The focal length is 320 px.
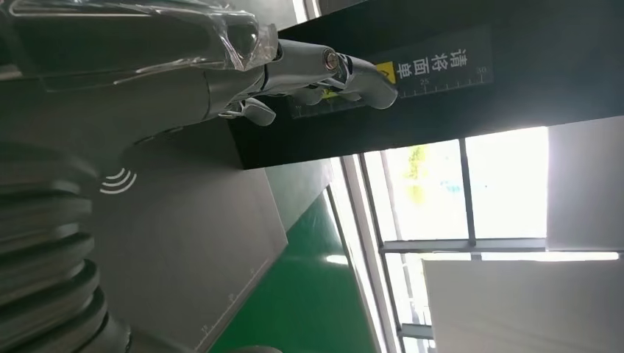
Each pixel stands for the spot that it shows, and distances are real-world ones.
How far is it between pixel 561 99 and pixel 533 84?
0.02 meters

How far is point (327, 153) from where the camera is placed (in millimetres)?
336

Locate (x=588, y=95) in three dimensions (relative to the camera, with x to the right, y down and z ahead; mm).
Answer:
(203, -57, 231)

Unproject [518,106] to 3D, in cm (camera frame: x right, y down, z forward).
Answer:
(16.4, -5.4, 25.0)

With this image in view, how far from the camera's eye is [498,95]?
0.829 feet

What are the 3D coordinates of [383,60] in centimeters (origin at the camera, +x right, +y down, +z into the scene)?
(6.1, -9.9, 27.6)

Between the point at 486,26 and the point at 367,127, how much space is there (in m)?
0.12

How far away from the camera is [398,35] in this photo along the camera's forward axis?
26.3cm

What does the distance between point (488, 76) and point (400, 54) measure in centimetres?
7.2

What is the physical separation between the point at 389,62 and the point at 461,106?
0.07m

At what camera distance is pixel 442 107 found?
272 millimetres

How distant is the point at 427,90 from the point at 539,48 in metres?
0.08

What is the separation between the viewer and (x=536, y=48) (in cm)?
23.3

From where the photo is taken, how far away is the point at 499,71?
0.25 metres

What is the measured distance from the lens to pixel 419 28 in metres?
0.26

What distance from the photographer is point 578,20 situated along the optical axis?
0.22 metres

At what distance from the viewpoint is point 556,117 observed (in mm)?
242

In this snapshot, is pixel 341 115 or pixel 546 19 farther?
pixel 341 115
